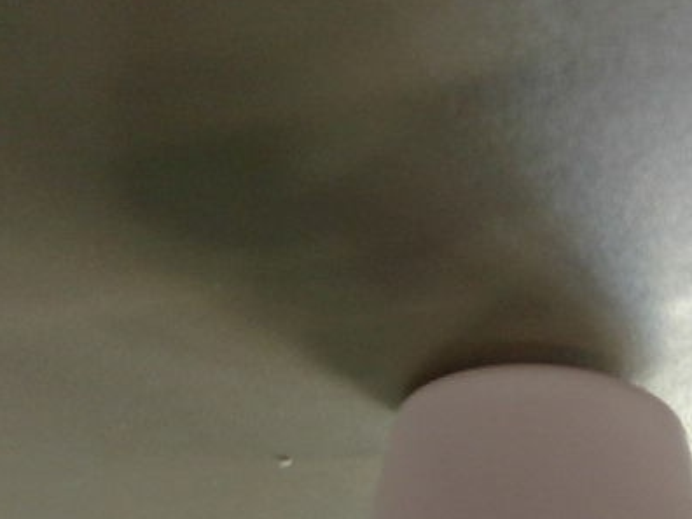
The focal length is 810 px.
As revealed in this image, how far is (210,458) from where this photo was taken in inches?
8.00

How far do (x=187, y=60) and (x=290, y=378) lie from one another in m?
0.084

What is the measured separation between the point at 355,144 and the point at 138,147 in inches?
1.05

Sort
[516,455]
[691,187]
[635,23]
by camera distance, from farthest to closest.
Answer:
1. [516,455]
2. [691,187]
3. [635,23]

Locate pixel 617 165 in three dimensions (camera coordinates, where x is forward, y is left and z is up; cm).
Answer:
(9.8, -3.4, 1.2)

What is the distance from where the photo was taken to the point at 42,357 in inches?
6.17

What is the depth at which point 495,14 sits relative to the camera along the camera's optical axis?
0.079 metres

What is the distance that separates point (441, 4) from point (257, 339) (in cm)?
8.1

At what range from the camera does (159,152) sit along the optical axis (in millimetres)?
102

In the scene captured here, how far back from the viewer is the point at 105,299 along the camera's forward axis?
135 millimetres

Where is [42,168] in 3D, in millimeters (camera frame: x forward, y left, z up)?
(106, 38, 12)

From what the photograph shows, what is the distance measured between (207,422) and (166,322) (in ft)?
0.157

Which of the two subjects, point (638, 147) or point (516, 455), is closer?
point (638, 147)

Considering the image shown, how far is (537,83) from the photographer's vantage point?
0.284 ft

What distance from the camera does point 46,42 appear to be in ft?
0.285

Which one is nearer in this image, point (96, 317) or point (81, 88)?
point (81, 88)

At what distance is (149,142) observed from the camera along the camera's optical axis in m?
0.100

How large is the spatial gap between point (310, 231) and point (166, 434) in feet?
0.308

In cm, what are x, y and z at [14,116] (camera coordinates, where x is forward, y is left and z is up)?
(9.8, 3.9, 1.7)

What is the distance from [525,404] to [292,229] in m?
0.052

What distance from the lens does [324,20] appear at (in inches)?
3.20

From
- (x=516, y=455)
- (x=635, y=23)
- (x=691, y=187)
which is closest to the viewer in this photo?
(x=635, y=23)

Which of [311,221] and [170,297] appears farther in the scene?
[170,297]
